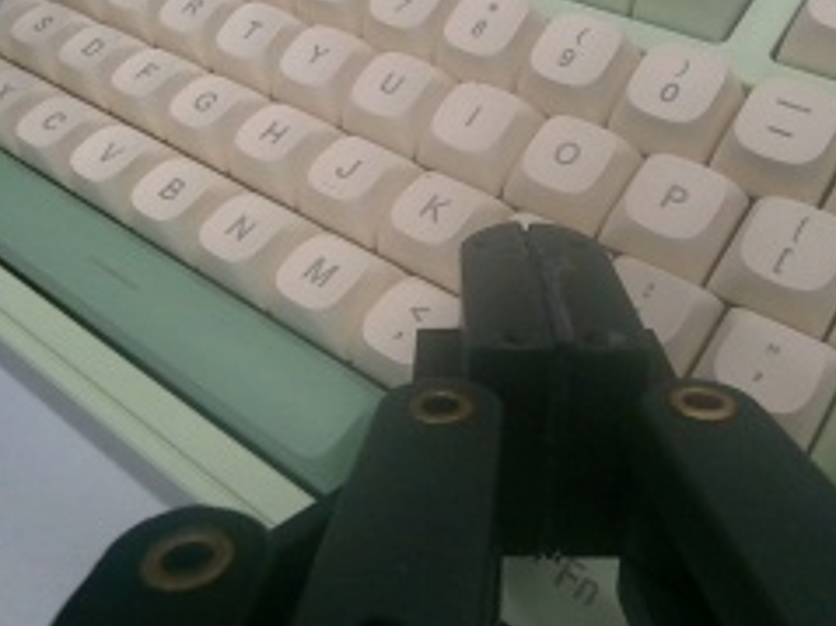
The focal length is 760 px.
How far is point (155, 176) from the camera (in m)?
0.139
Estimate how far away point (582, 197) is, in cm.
12.0
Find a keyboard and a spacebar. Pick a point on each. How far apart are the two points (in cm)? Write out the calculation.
Keyboard: at (176, 117), depth ~ 14.6 cm
Spacebar: at (278, 393), depth ~ 11.6 cm
Offset across the image ~ 5.7 cm
Depth offset = 14.6 - 11.6 = 3.0 cm
Straight-line distance = sqrt(offset across the image**2 + depth offset**2) = sqrt(5.7**2 + 3.0**2) = 6.4 cm
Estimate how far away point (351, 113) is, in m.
0.141
